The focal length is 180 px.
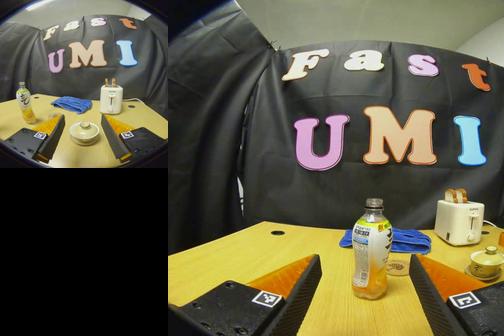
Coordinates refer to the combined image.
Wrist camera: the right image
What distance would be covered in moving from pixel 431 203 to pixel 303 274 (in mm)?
731

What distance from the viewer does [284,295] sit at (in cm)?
7.4

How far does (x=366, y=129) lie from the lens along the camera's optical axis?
76.9cm

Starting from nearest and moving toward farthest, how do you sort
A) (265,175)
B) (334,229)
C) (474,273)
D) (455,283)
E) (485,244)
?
(455,283) < (474,273) < (485,244) < (334,229) < (265,175)

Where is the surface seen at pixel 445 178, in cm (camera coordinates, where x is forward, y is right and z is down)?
(68.0, 48.6, 4.8)

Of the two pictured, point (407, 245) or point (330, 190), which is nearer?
point (407, 245)

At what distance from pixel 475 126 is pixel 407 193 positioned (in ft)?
1.798

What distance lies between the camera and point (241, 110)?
0.825 metres

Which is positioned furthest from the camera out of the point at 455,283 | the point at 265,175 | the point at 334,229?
the point at 265,175

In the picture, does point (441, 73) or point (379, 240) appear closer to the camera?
point (379, 240)

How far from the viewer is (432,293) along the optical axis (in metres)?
0.065

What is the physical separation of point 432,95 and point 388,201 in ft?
2.123

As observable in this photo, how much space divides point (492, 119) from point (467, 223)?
0.720 metres

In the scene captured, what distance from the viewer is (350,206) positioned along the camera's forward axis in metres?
0.742

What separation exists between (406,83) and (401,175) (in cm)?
55.2

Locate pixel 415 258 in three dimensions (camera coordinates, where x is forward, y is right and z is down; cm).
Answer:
(11.9, 6.4, 8.7)

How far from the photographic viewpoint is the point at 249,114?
0.854 meters

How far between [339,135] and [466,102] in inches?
28.38

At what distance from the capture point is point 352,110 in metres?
0.793

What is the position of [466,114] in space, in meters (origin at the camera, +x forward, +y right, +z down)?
(0.694, 0.657, -0.336)

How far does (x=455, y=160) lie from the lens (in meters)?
0.678

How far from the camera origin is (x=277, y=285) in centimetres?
8.6

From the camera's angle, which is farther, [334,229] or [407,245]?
[334,229]
